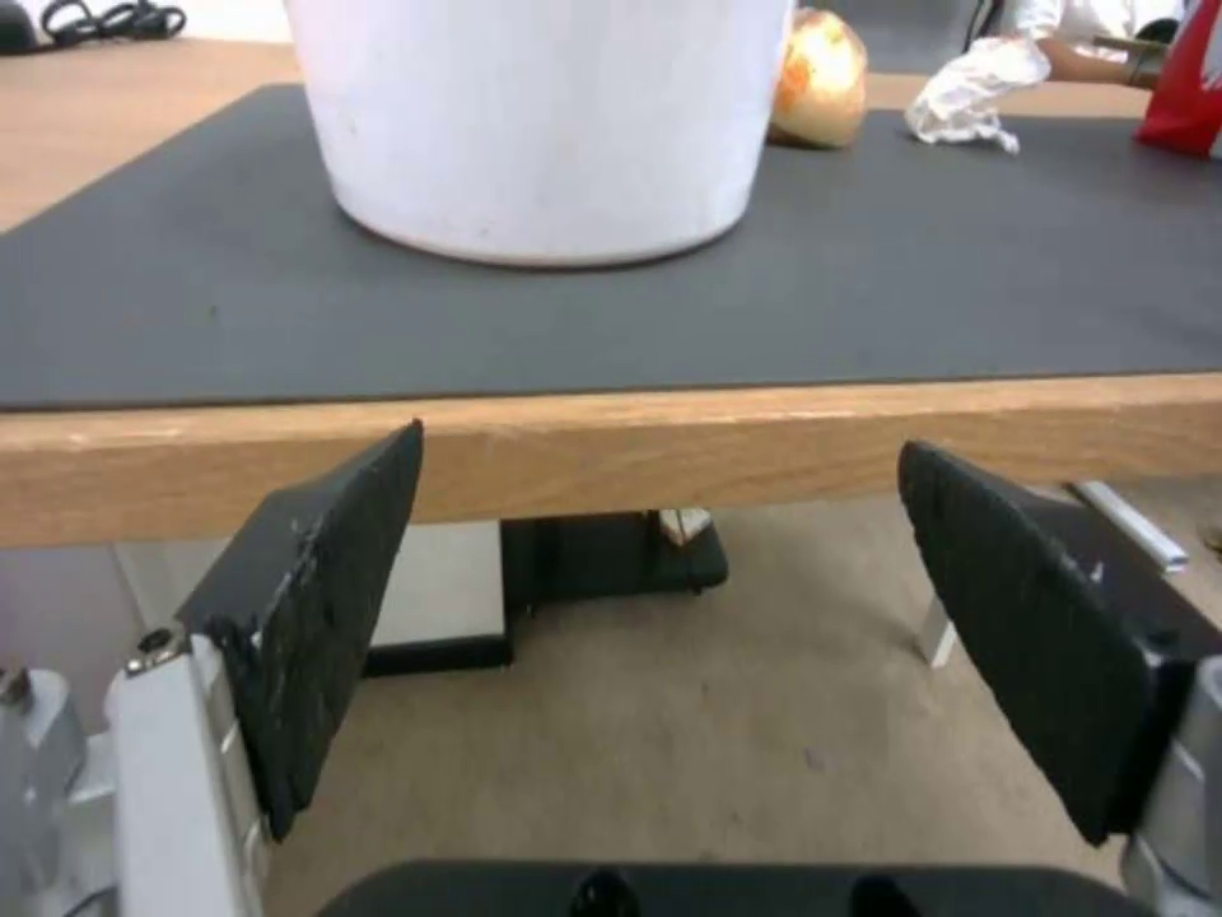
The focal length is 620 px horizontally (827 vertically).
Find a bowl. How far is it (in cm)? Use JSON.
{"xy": [536, 129], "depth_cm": 19.9}
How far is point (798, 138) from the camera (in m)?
0.399
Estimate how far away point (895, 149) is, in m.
0.422
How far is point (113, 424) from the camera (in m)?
0.160
